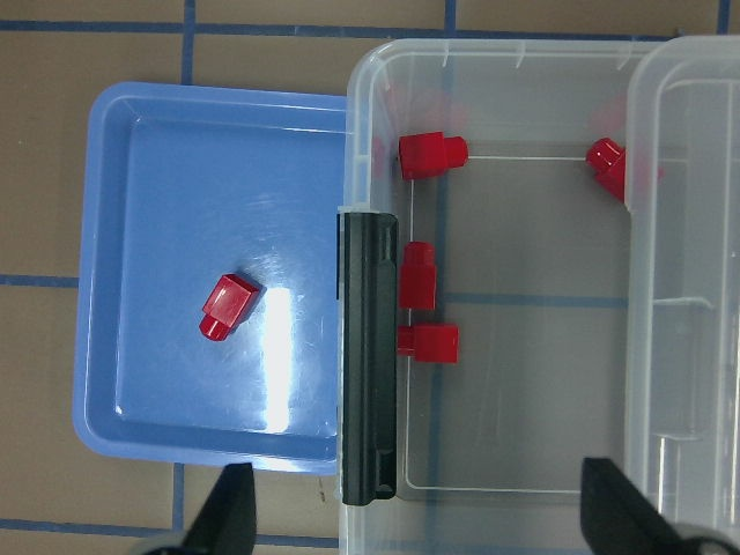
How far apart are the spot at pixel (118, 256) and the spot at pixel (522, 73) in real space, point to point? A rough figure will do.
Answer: 0.38 metres
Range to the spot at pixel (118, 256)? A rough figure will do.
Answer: 0.50 metres
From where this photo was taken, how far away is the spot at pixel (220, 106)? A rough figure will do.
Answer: 0.47 metres
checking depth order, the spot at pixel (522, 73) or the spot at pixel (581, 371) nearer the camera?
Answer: the spot at pixel (522, 73)
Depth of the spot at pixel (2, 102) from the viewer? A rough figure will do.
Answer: 0.50 metres
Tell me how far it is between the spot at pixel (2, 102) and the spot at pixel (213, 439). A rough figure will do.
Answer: 0.37 metres
